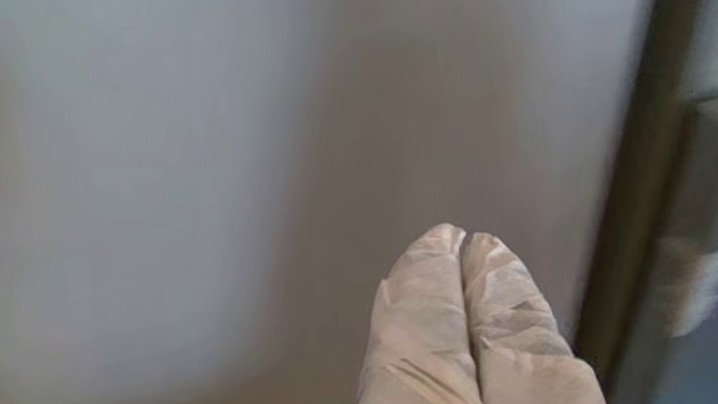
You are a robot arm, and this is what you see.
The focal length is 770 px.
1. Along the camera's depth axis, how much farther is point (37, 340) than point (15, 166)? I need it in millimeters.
58 mm.
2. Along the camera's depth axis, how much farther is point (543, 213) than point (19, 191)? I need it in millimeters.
198 mm.
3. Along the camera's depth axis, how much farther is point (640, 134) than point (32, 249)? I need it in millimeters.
202 mm.
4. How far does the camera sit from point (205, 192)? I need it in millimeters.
414 mm.
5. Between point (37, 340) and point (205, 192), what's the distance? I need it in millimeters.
122 mm.
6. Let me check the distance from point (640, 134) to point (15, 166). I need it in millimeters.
433 mm.
